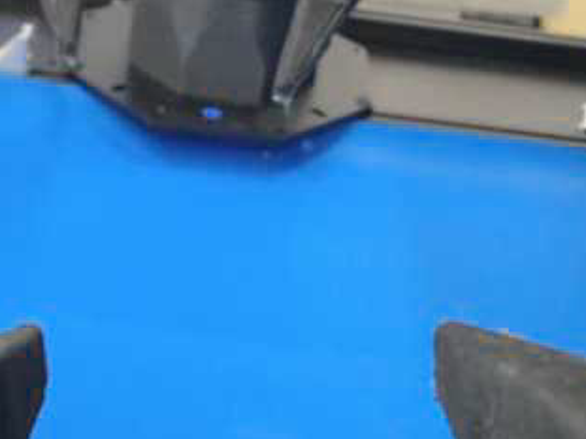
Question: Quick one: depth of the surface at <176, 264> (centimeters)? Number only.
Answer: 65.3

Question: Which one is less deep in the scene, the surface at <492, 325> or the surface at <213, 25>?
Answer: surface at <492, 325>

Question: How much distance lies between the surface at <377, 345> and the surface at <176, 264>, point to point (centimeters)? Number only.
Answer: 11.7

Question: Check if the surface at <340, 121> is closer to camera than the surface at <377, 345>.
Answer: No.

Question: Please compute the straight-line distance between the surface at <213, 25> and the surface at <240, 196>. I need it in centimeters. Number only.
Answer: 11.3

Question: how far is it the surface at <240, 151> to the surface at <340, 121>
I need it in centimeters. Number only.
Answer: 7.2

